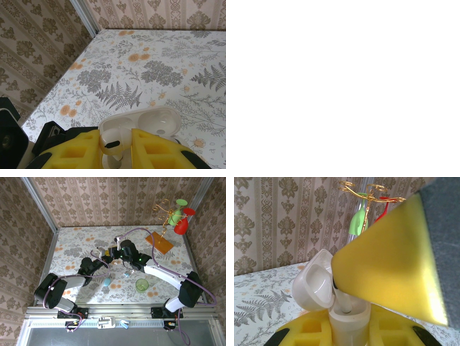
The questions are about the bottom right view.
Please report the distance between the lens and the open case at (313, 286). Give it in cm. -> About 6 cm.
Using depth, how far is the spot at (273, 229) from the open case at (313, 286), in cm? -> Estimated: 50 cm.
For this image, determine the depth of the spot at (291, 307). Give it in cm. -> About 37 cm.
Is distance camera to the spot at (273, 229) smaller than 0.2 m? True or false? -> false
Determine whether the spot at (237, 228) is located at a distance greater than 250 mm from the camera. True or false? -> true
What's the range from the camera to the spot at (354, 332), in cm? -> Depth: 6 cm.
